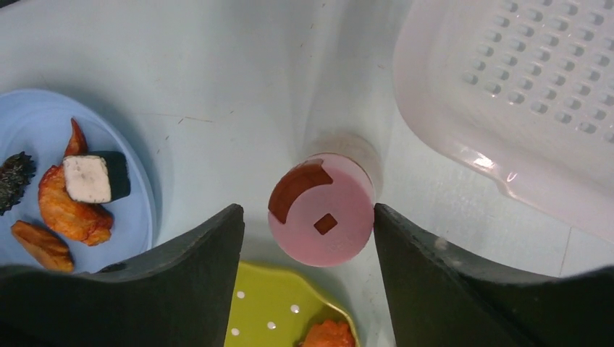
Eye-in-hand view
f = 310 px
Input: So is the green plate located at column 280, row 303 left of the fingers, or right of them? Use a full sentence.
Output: To grasp the green plate located at column 280, row 303, the jaws have to slide left.
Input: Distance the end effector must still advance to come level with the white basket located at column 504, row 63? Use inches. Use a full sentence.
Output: Only counting the approach direction, the white basket located at column 504, row 63 is forward of the fingertip plane by 4.0 inches.
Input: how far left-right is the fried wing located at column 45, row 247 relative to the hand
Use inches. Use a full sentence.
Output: I need to move sideways to line up with the fried wing located at column 45, row 247, and the move is 9.5 inches to the left.
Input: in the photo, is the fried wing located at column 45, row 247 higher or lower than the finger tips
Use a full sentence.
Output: The fried wing located at column 45, row 247 is lower in the photo.
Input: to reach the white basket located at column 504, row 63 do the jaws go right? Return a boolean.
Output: true
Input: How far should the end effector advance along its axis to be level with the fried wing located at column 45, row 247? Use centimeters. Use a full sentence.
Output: Along the gripper's pointing direction, the fried wing located at column 45, row 247 lies ahead of the fingertips by 4.6 centimeters.
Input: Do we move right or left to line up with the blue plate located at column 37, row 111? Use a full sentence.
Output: Aligning the TCP with the blue plate located at column 37, row 111 requires a shift to the left.
